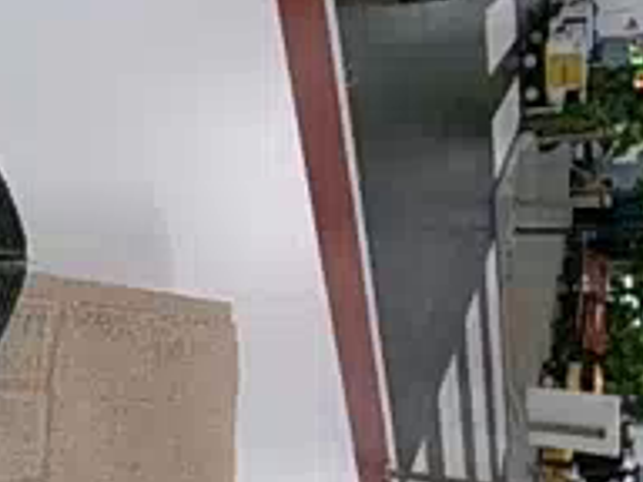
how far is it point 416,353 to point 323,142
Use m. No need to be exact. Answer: 1.7 m
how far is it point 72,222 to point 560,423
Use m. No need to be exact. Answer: 7.8 m
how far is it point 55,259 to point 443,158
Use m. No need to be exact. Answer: 4.6 m
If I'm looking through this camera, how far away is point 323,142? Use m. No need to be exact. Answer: 2.9 m
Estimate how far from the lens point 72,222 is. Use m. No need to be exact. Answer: 0.3 m
